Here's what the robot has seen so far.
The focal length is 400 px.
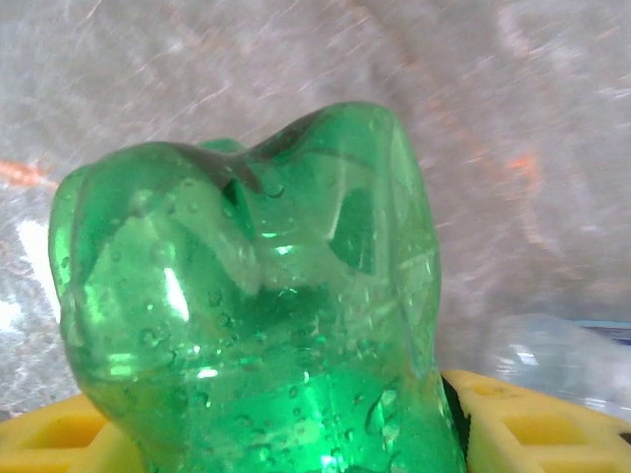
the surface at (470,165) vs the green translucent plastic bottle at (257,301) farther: the surface at (470,165)
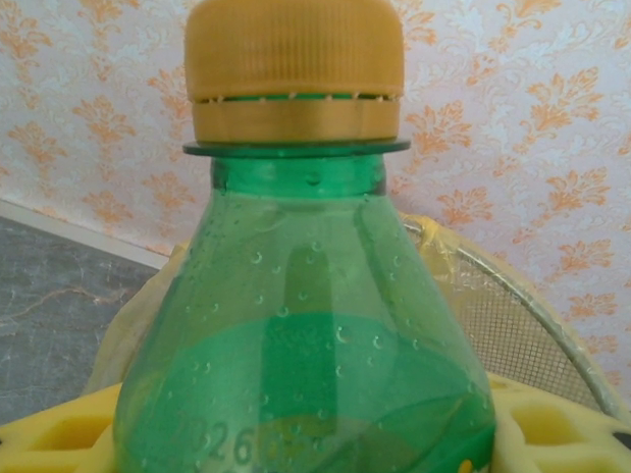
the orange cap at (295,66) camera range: 2.5 in
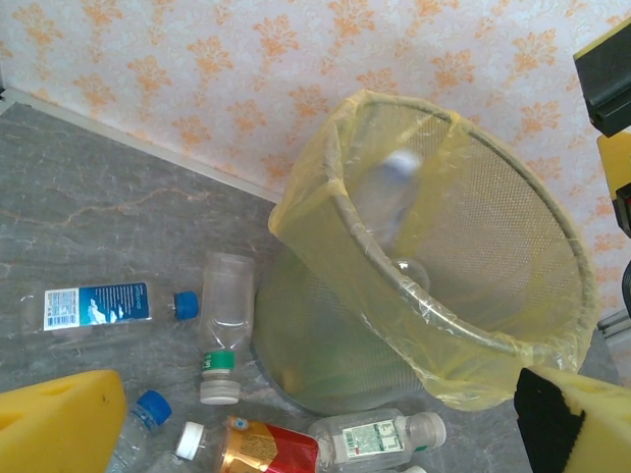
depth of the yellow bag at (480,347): 9.9 in
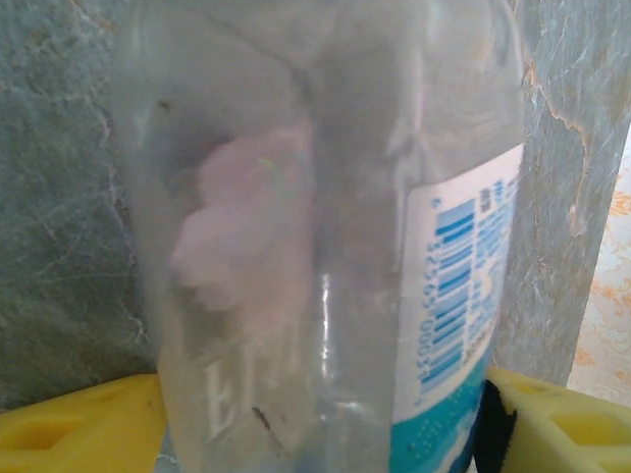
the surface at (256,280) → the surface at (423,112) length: 2.5 in
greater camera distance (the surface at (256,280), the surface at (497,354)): the surface at (497,354)
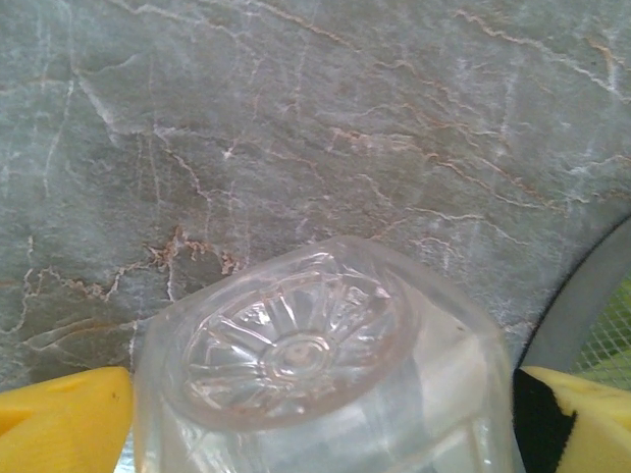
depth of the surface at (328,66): 4.1 in
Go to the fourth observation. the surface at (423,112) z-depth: 4.3 in
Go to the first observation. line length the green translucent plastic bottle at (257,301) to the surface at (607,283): 7.9 in
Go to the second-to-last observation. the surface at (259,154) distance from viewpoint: 3.3 in
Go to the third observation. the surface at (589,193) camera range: 24.5 in
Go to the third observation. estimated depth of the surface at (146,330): 17.4 in
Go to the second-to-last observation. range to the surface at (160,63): 2.8 in
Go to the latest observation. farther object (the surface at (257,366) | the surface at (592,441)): the surface at (257,366)
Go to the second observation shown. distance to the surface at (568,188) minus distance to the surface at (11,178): -4.0 in
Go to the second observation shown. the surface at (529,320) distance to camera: 9.8 in
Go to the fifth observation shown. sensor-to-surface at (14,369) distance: 3.6 in
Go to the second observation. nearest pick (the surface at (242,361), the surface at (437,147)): the surface at (242,361)
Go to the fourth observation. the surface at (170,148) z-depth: 3.0 in
